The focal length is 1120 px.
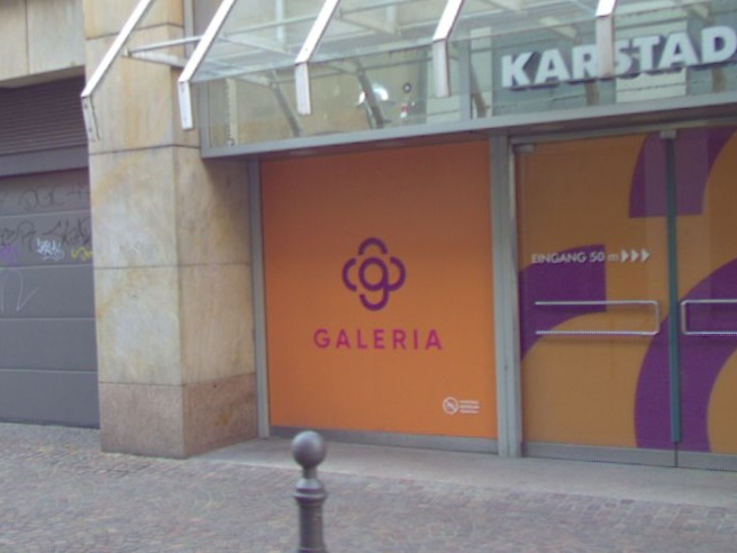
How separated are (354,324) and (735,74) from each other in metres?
3.31

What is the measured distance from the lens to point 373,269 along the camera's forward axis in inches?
346

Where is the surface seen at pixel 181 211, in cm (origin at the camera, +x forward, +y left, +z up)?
(841, 143, 48)

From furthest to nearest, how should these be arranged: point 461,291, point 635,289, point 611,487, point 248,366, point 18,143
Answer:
point 18,143 > point 248,366 > point 461,291 > point 635,289 > point 611,487

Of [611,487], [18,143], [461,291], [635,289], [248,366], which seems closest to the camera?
[611,487]

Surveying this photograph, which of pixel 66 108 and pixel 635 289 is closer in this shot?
pixel 635 289

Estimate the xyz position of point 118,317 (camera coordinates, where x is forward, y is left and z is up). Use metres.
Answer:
(8.62, 1.97, -0.31)

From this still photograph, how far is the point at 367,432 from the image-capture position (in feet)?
29.1

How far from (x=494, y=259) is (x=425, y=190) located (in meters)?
0.74

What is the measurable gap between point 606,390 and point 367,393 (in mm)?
1820

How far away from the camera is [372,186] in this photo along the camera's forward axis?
8.77 metres

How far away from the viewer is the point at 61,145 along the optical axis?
9.74 meters

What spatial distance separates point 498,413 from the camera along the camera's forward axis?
8.39 metres

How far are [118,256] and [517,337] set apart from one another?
10.1ft

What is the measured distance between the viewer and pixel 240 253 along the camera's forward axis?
29.8 feet

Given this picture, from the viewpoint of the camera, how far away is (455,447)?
8.52 metres

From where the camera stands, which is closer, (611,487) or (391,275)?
(611,487)

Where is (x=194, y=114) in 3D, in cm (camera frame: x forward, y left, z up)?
(856, 135, 122)

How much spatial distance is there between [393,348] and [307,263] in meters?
0.99

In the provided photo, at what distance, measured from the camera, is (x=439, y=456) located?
27.9 ft

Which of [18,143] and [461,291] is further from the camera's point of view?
[18,143]

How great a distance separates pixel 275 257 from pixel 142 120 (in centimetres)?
158

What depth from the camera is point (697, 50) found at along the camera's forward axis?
6.87 m
